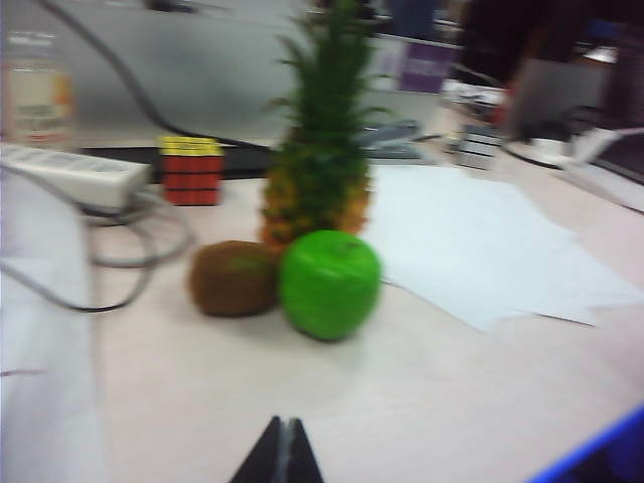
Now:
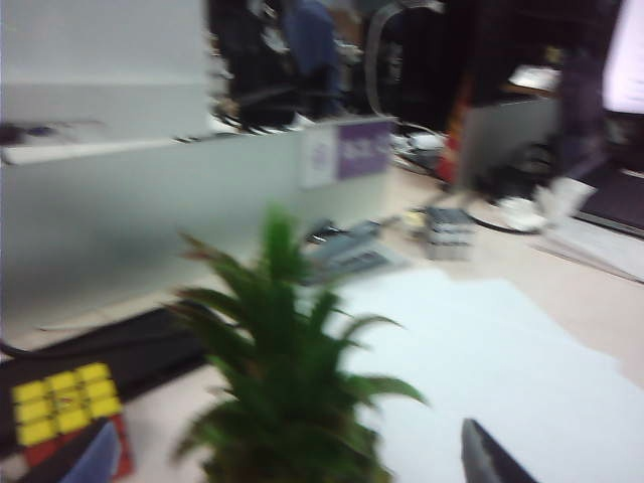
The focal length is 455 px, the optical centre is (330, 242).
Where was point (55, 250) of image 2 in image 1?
[188, 83]
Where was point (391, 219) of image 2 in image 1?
[435, 136]
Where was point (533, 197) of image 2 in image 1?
[566, 141]
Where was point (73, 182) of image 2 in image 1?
[209, 35]
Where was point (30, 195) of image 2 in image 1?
[181, 37]
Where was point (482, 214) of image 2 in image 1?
[516, 150]
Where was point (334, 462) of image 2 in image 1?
[341, 138]
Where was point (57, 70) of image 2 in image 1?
out of view
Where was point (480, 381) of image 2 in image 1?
[462, 221]
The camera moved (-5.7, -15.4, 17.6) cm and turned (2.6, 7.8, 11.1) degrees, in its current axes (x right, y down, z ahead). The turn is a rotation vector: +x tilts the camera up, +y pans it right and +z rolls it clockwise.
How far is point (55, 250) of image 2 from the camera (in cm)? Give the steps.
Same point in image 1: (188, 83)
Lens distortion: small
Corrected for the turn = (188, 83) rotated by (-2.6, -7.8, -11.1) degrees = (91, 135)
Disparity in y = 135 − 250 = -115 px
Pixels from centre = 135 − 242 = -107 px
Depth = (focal length × move down − pixels from centre × move ahead) ÷ disparity = (455 × (-15.4) − (-107) × 17.6) ÷ (-115) = (-7007 − (-1883.2)) ÷ (-115) = -5123.8 ÷ (-115) = 44.6 cm
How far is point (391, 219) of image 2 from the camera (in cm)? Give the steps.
Same point in image 1: (435, 136)
Lens distortion: small
Corrected for the turn = (435, 136) rotated by (-2.6, -7.8, -11.1) degrees = (351, 147)
Disparity in y = 147 − 219 = -72 px
Pixels from centre = 147 − 242 = -95 px
Depth = (focal length × move down − pixels from centre × move ahead) ÷ disparity = (455 × (-15.4) − (-95) × 17.6) ÷ (-72) = (-7007 − (-1672)) ÷ (-72) = -5335 ÷ (-72) = 74.1 cm
